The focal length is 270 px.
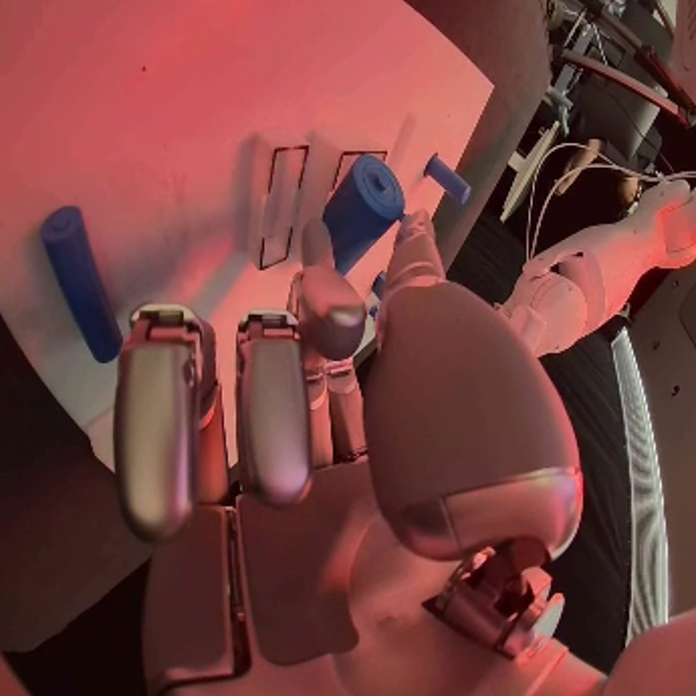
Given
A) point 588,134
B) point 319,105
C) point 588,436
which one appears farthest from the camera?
point 588,436

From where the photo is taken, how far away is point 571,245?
0.274m

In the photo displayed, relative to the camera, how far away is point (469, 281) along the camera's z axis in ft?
4.885

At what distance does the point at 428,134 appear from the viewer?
0.184 meters

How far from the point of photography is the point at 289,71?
83mm

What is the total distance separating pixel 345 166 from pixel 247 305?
8.8 cm

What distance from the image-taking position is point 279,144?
3.69 inches

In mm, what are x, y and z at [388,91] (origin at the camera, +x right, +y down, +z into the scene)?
(21, -117, 126)

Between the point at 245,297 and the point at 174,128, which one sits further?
the point at 245,297

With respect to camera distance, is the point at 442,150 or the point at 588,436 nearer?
the point at 442,150

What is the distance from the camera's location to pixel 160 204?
8.2 centimetres

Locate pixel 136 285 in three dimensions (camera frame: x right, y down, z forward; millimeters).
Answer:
(-88, -18, 93)

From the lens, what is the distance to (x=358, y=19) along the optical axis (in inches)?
3.23

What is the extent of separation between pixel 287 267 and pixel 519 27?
31.5 cm

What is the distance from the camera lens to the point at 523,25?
166 mm

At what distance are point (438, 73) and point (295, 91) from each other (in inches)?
4.80

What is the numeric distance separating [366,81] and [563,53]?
62.1cm

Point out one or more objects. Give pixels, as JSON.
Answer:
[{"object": "blue peg", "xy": [362, 204]}]
